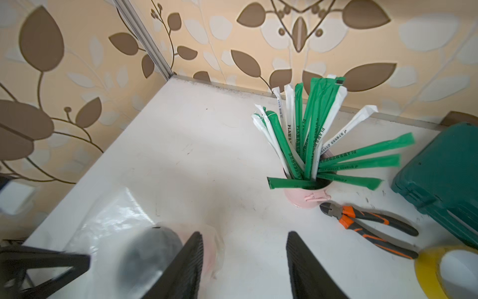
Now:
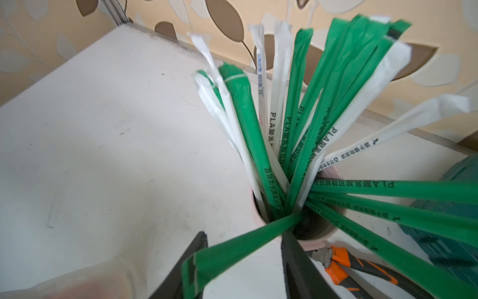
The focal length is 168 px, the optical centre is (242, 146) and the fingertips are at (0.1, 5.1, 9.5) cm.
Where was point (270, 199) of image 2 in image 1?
[295, 175]
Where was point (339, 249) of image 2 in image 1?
[346, 207]
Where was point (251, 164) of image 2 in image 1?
[282, 155]
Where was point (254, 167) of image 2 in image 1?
[284, 157]
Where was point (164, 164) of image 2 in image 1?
[220, 169]
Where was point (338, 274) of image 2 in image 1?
[347, 221]
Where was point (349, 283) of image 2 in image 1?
[354, 226]
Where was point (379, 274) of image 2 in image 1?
[375, 218]
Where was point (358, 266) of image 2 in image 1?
[361, 216]
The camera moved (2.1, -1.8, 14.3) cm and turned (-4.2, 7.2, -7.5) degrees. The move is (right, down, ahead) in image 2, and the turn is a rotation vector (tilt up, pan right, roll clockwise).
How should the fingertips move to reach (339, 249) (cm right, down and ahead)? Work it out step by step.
In image 1: (346, 207)
Lens distortion: small
Without the rotation = (346, 207) rotated by (4.2, -7.2, 7.5) degrees = (310, 201)
Parallax in y = 201 - 249 = -48 px
Pixels from centre = 201 - 146 = 55 px
Depth = (focal length * move down - pixels from centre * move ahead) / parallax = (168 * (-1.8) - 55 * 14.3) / (-48) = (-302.4 - 786.5) / (-48) = -1088.9 / (-48) = 22.7 cm
Right of the camera ≈ 13.1 cm
Down from the camera ≈ 13.0 cm
Offset = (right, down, depth) - fingertips = (13.1, 13.0, 22.7) - (0.1, 5.1, 9.5) = (13.0, 7.9, 13.2) cm
Is that point where the fingertips would close? no
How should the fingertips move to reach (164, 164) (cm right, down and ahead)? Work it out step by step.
In image 1: (220, 169)
Lens distortion: small
Without the rotation = (220, 169) rotated by (4.2, -7.2, 7.5) degrees = (196, 152)
Parallax in x = 196 - 164 = 32 px
Pixels from centre = 196 - 242 = -46 px
Depth = (focal length * move right - pixels from centre * move ahead) / parallax = (168 * 2.1 - (-46) * 14.3) / 32 = (352.8 - (-657.8)) / 32 = 1010.6 / 32 = 31.6 cm
Right of the camera ≈ -14.7 cm
Down from the camera ≈ 3.1 cm
Offset = (right, down, depth) - fingertips = (-14.7, 3.1, 31.6) - (0.1, 5.1, 9.5) = (-14.8, -2.0, 22.1) cm
Is that point where the fingertips would close? no
